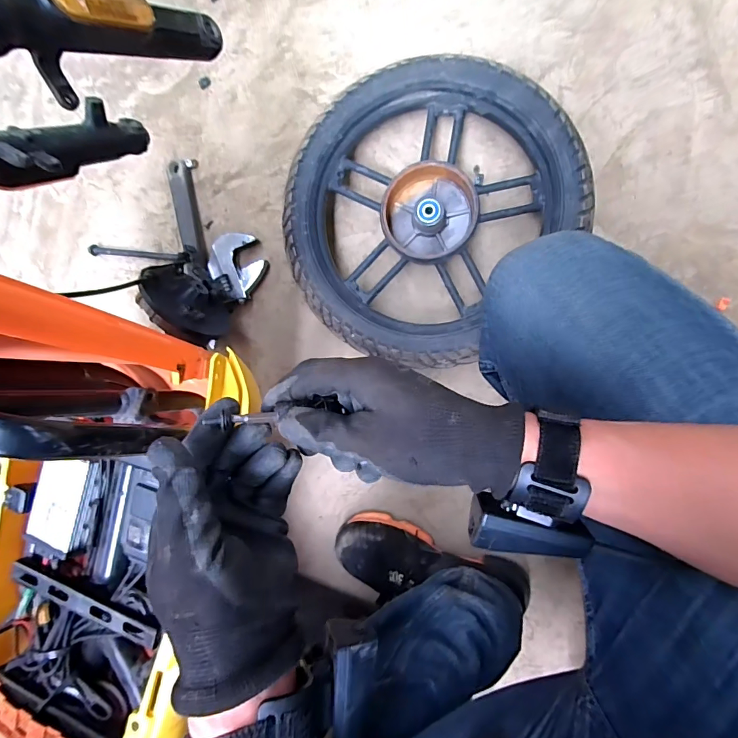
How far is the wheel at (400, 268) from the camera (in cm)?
55.1
